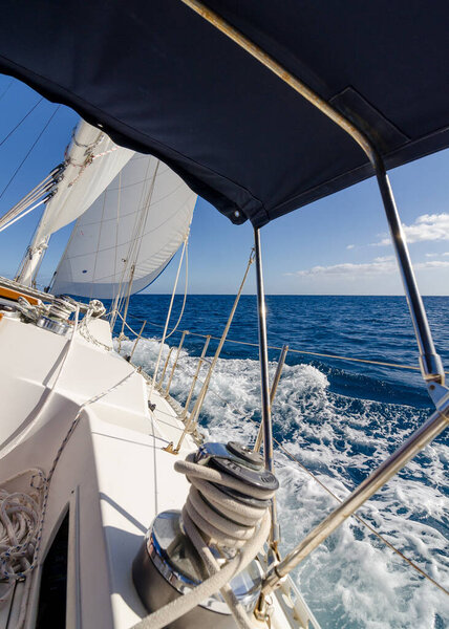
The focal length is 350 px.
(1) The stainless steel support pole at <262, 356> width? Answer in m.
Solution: About 0.03 metres, judging by the image.
